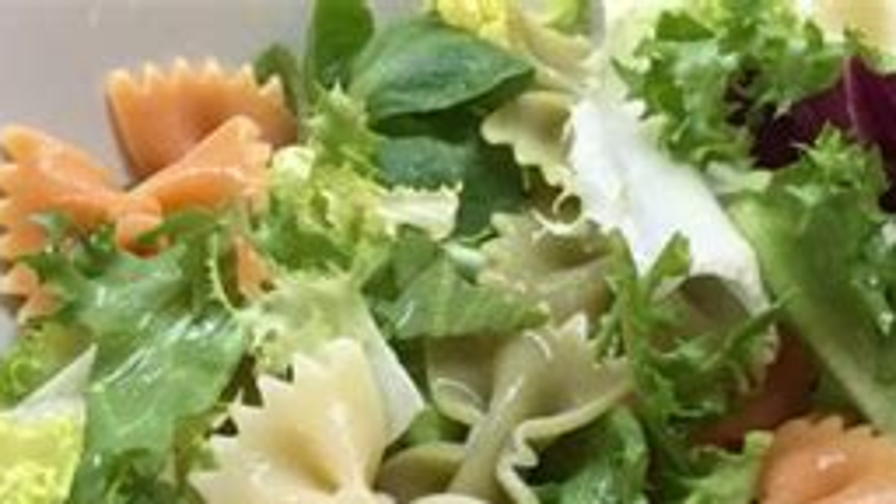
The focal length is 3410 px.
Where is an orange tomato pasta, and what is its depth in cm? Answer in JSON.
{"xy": [162, 148], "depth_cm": 43.4}
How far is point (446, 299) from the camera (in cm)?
40.5
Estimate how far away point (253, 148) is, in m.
0.426
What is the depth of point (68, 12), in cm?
42.8
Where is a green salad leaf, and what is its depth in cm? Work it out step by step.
Position in the image: (432, 71)
Edge pixels: (355, 71), (533, 71)
Apparent span = 533 − 355 = 178 px
Real span ≈ 2.2 cm
Depth = focal length × real span / apparent span = 3410 × 2.2 / 178 = 42.1 cm
